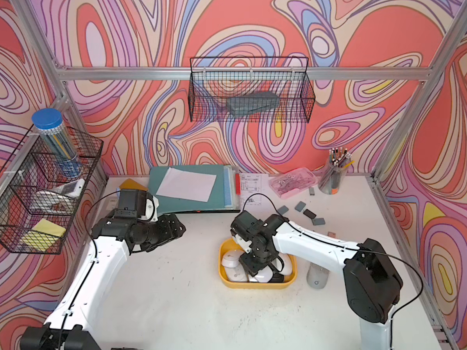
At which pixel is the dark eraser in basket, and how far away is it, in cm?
(238, 106), 90.4 cm
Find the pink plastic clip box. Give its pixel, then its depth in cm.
(286, 184), 118.9 cm
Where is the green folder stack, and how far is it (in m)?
(224, 195), 1.124 m
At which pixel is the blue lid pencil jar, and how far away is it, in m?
(53, 131), 0.725 m
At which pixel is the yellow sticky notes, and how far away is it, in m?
(45, 234), 0.640 m
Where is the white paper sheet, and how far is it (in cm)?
(180, 184), 116.6 cm
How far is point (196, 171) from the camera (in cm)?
119.7
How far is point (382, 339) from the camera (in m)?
0.57
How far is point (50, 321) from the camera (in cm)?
41.8
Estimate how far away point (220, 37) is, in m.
0.86
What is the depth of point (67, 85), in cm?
93.6
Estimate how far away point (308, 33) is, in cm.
85.5
